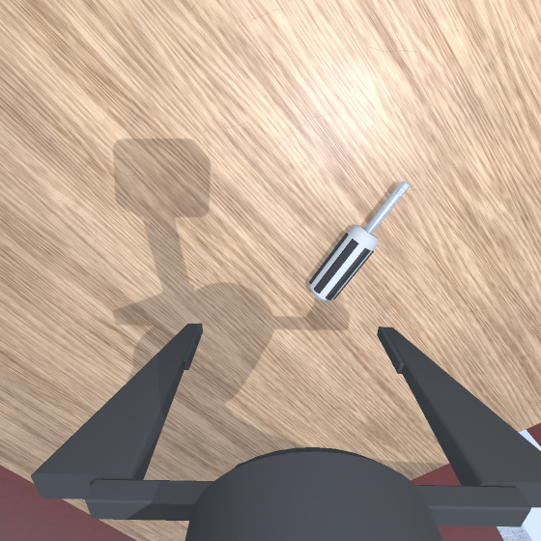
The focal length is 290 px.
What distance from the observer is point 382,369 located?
304 mm

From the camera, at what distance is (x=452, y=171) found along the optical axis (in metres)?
0.226

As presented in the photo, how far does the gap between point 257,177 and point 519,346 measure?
0.976 feet

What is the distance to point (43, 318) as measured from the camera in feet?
0.960

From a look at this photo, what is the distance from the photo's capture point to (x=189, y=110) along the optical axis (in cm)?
21.5

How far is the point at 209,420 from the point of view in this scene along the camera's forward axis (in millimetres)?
343

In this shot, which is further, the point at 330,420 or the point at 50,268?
the point at 330,420

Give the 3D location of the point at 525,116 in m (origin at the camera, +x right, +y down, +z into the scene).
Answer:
(0.181, -0.109, 0.209)

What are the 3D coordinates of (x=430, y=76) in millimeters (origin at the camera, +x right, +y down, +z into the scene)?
(109, -133, 202)

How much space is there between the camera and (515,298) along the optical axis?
10.51 inches

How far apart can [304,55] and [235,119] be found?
0.204 ft

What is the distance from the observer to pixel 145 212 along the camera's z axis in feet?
0.808

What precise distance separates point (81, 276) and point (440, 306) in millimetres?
333

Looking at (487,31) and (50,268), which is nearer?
(487,31)

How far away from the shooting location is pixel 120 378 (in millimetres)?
321

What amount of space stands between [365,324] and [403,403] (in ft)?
0.377

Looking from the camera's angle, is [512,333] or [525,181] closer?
[525,181]
